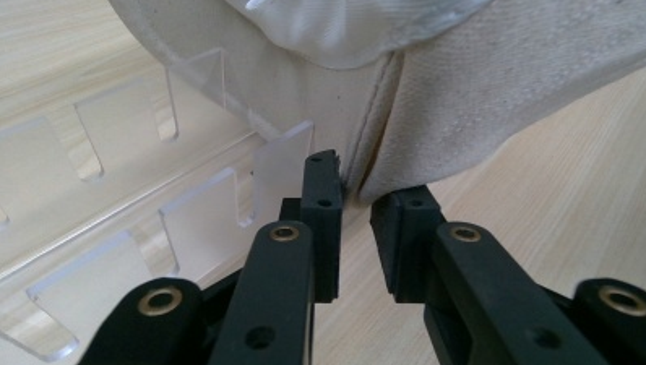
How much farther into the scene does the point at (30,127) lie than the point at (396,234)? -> The camera's distance to the point at (30,127) is greater than its distance to the point at (396,234) by 4.6 cm.
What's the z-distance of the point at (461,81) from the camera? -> The point at (461,81) has a depth from the camera of 7.5 cm.
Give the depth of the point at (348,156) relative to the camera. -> From the lens, the point at (348,156) is about 9.8 cm away.
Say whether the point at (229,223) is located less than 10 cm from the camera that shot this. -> no
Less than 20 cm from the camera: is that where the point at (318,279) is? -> yes
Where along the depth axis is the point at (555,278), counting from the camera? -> From the lens, the point at (555,278) is about 19.0 cm away.
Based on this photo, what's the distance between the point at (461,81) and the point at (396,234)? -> The actual distance between the point at (461,81) and the point at (396,234) is close to 3.9 cm.
